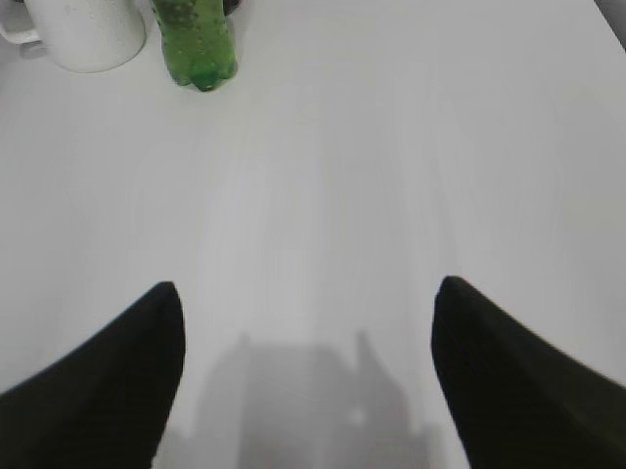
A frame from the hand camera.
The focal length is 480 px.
The spot at [504, 146] sits 372 mm from the camera.
The spot at [58, 312] sits 297 mm from the camera.
The spot at [428, 377] sits 271 mm from the camera.
